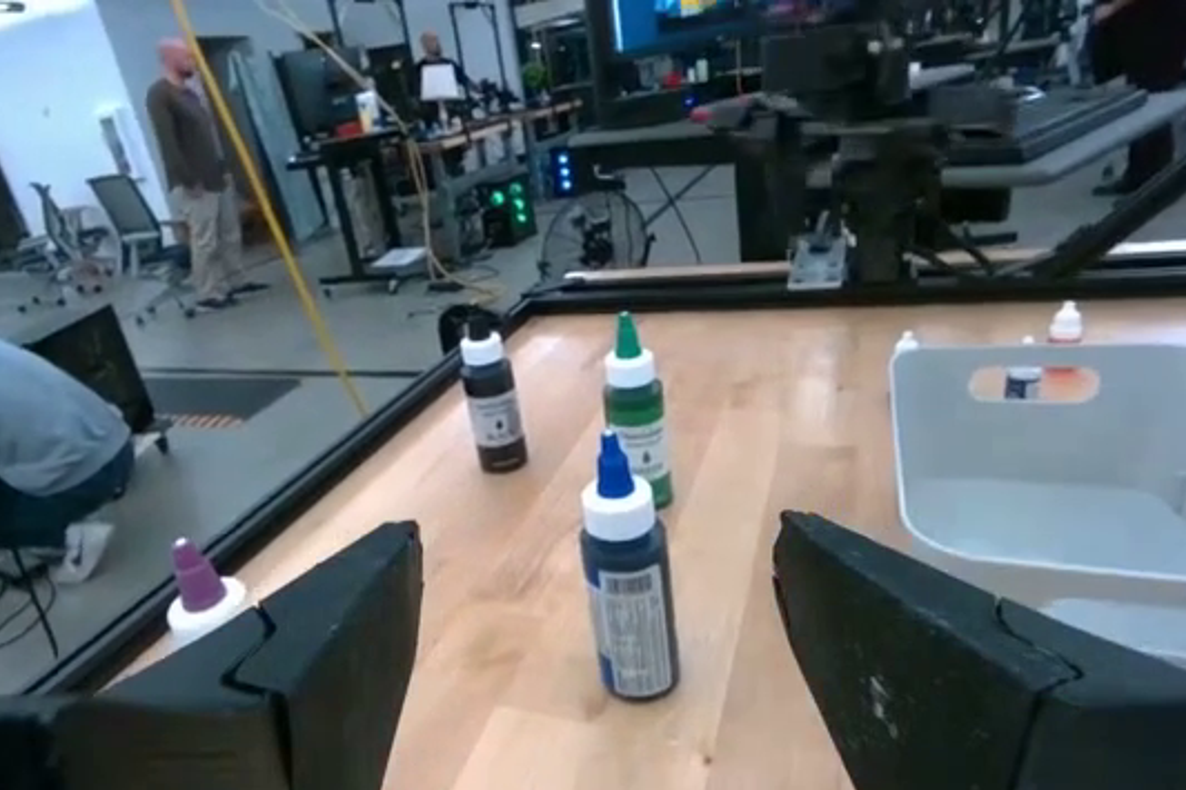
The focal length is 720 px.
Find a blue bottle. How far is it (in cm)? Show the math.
Location: (621, 537)
Endpoints: (583, 570), (667, 559)
Size in pixels = sqrt((667 - 583)^2 + (570 - 559)^2) = 85 px
Actual size ≈ 3.3 cm
Depth = focal length * actual size / size in pixels = 720 * 3.3 / 85 = 28.0 cm
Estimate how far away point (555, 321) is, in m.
0.80
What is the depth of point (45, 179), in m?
4.43
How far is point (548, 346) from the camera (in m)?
0.73
